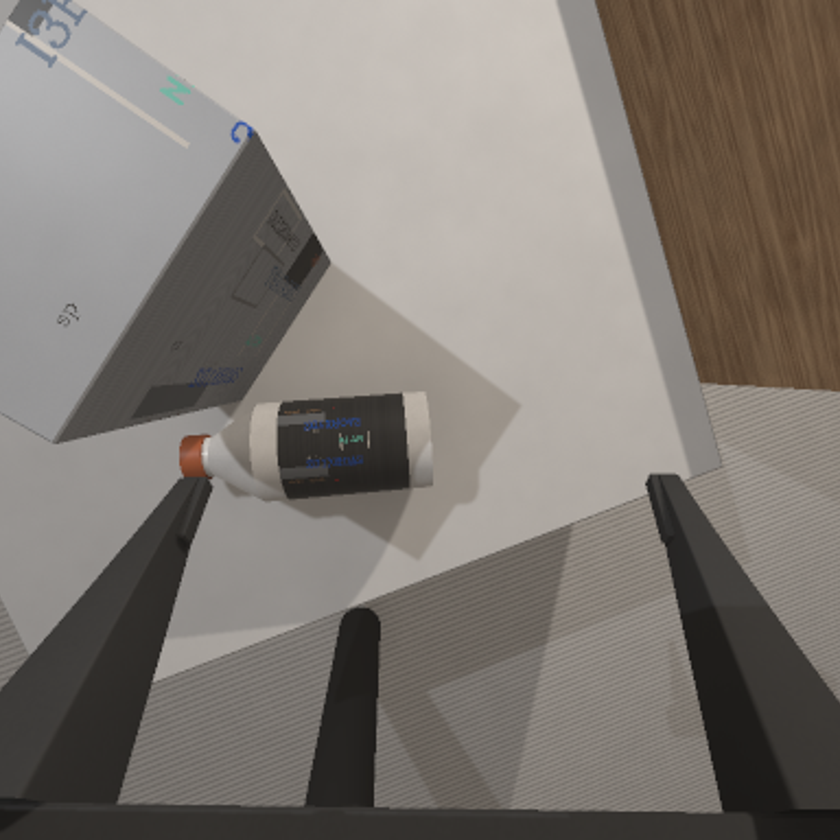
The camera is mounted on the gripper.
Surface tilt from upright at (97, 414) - 0 deg
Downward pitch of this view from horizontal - 83 deg
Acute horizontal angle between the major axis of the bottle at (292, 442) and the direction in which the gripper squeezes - 3 deg
